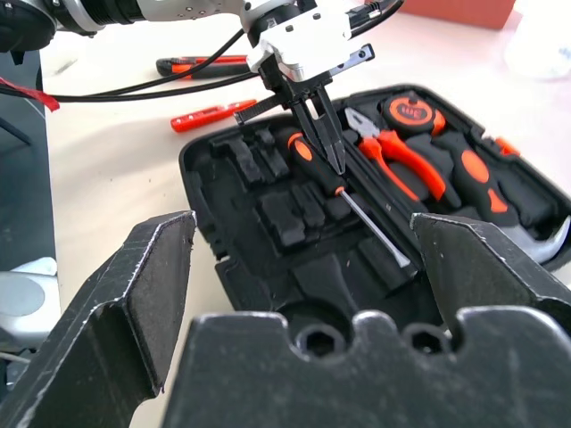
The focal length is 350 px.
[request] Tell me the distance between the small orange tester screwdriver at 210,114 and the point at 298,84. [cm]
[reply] It comes to 14.7 centimeters.
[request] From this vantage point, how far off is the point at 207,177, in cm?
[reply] Estimated at 32.2 centimeters.
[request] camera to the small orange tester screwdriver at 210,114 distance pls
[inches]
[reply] It's 15.3 inches away.
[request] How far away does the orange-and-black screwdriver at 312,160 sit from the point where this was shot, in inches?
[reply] It's 12.6 inches away.
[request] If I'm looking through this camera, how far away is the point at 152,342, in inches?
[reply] 2.6 inches or so.
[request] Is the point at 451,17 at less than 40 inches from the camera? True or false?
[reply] True.
